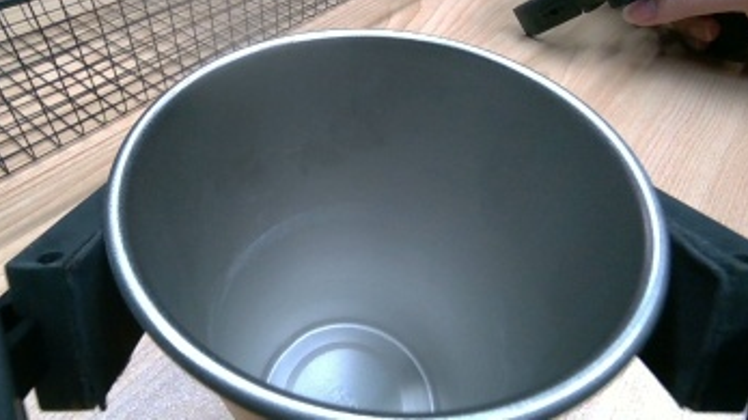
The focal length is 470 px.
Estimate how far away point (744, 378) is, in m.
0.061
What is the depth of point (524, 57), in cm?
31.6
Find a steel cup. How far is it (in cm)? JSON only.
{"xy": [384, 227], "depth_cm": 12.9}
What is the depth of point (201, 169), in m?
0.087
